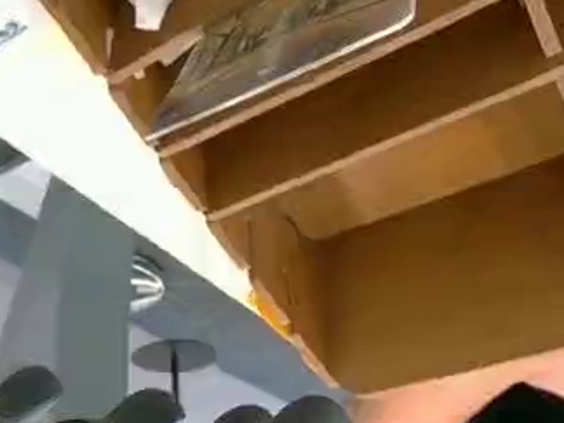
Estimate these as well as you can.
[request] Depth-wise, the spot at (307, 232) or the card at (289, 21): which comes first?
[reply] card at (289, 21)
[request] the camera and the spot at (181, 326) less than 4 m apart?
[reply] Yes.
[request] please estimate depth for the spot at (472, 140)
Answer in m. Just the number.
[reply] 0.262
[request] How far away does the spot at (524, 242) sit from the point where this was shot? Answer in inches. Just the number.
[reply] 10.3
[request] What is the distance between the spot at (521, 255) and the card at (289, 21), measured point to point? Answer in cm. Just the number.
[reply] 13.2
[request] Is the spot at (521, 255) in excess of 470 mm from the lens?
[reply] No.
